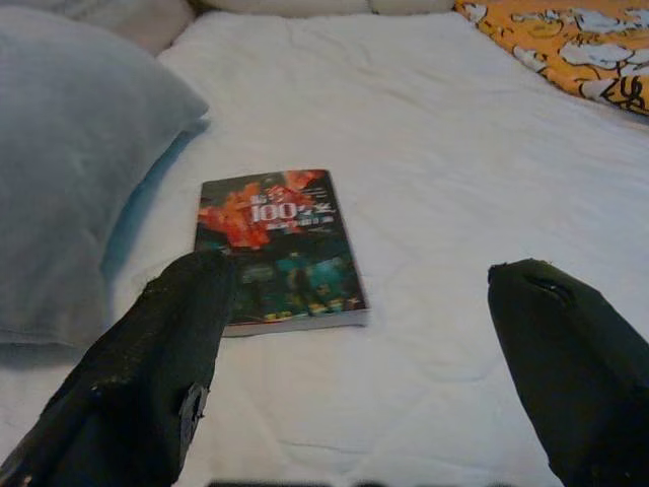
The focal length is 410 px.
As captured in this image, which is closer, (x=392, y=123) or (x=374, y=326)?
(x=374, y=326)

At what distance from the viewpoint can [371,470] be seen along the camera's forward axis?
0.270m

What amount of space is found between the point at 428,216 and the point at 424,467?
9.45 inches

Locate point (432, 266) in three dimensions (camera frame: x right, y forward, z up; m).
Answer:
(0.095, 0.377, -0.018)

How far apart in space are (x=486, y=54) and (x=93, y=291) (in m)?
0.843

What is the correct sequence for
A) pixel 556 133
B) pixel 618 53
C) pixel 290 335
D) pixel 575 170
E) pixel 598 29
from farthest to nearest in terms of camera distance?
pixel 598 29 > pixel 618 53 > pixel 556 133 > pixel 575 170 > pixel 290 335

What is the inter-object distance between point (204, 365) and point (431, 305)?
0.285 meters

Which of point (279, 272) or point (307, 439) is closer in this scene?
point (307, 439)

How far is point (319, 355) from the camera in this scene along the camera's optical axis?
1.013 feet

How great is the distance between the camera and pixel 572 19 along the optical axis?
103.5 centimetres

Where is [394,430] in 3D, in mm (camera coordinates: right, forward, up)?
(45, 279, -123)

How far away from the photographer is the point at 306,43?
0.854m

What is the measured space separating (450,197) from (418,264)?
0.119 metres

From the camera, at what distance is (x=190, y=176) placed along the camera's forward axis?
1.516 feet

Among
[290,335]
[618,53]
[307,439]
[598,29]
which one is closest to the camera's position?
[307,439]

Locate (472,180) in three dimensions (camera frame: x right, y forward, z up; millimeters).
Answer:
(168, 486, 78)

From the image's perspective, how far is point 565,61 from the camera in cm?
78.6

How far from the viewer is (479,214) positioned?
43.5 centimetres

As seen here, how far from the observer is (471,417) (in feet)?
0.934

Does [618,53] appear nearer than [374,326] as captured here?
No

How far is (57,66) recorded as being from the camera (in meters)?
0.335

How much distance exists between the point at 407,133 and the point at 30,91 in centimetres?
42.2

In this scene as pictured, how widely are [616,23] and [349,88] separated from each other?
819mm
